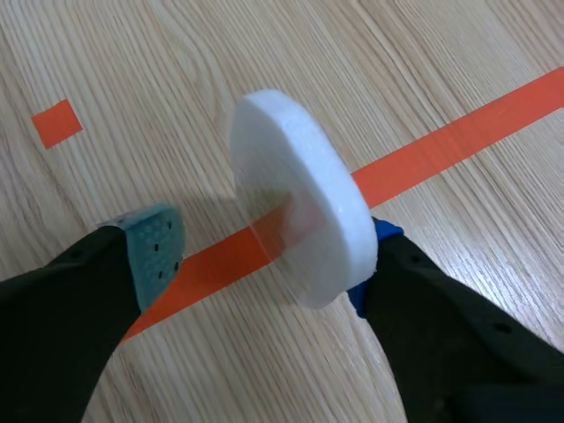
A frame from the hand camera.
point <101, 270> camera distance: 9.6 centimetres.
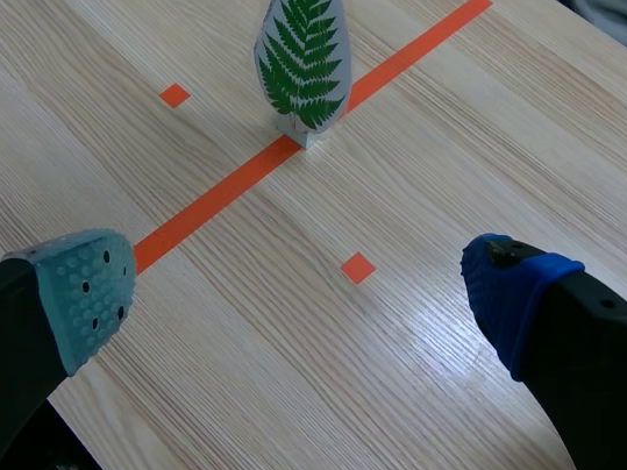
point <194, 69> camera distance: 41.2 centimetres.
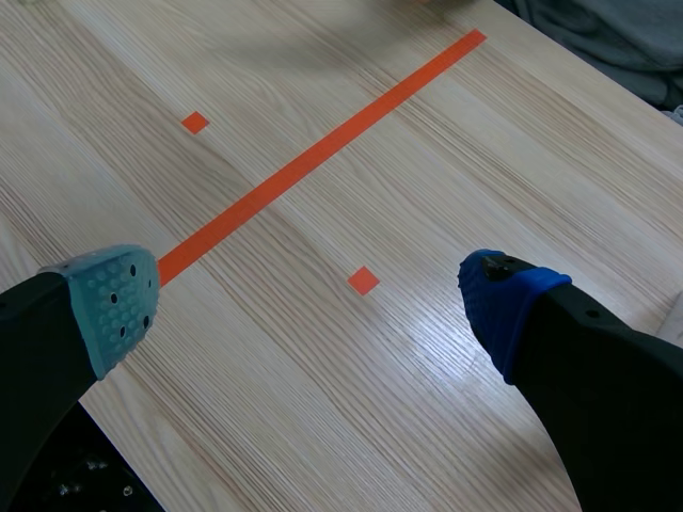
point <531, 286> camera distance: 9.0 centimetres.
